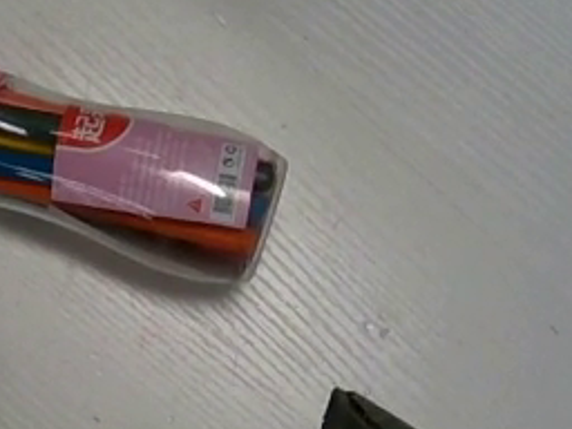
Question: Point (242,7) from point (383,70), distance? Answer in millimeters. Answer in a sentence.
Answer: The 3D distance between point (242,7) and point (383,70) comes to 54 mm.

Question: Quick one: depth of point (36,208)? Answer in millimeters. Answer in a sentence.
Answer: Along the camera's viewing axis, point (36,208) is 268 mm out.

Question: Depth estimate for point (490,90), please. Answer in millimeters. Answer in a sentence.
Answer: Measured from the camera, point (490,90) is 329 mm away.

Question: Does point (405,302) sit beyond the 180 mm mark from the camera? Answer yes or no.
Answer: yes

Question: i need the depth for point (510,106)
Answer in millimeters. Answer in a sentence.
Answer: The estimated depth of point (510,106) from the camera is 329 mm.

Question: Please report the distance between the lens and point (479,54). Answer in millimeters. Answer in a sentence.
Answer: Looking through the camera, point (479,54) is about 331 mm away.

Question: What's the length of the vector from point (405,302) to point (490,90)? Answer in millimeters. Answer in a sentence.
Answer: Point (490,90) lies at a distance from point (405,302) of about 81 mm.

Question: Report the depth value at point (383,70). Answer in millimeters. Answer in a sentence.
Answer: Point (383,70) sits 325 mm from the camera.

